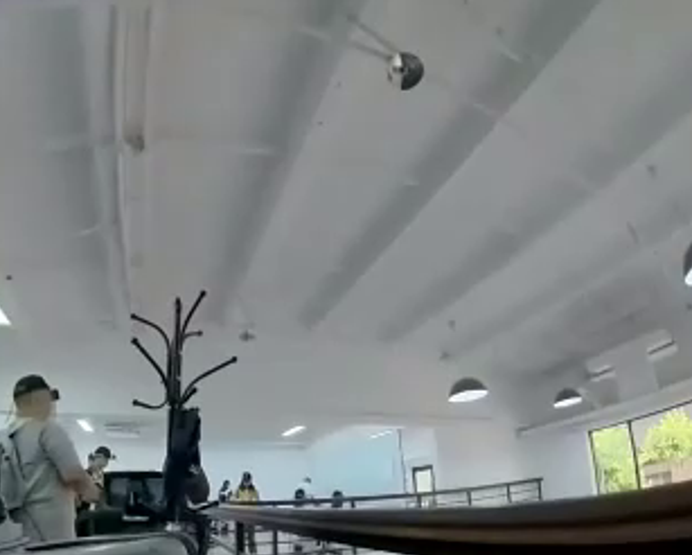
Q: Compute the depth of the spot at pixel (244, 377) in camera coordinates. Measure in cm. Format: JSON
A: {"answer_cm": 526.2}
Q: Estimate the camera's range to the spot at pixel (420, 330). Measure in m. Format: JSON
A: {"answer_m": 6.585}
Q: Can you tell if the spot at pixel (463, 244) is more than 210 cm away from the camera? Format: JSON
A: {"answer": true}
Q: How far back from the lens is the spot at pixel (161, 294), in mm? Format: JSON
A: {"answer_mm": 4647}
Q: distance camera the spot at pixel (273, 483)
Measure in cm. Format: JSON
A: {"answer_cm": 517.9}
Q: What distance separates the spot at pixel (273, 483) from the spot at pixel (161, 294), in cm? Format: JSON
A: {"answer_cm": 382.4}
